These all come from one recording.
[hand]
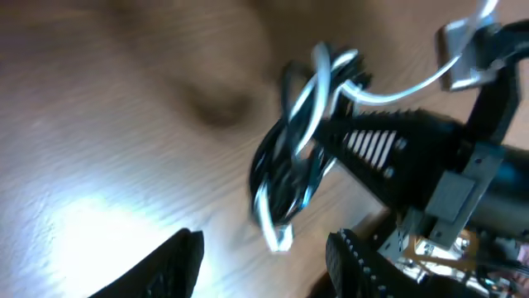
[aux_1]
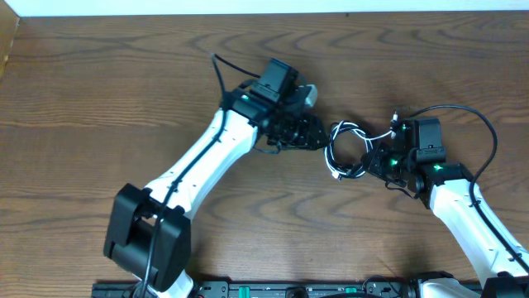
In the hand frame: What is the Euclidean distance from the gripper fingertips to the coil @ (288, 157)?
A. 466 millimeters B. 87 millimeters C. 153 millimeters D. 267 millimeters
B

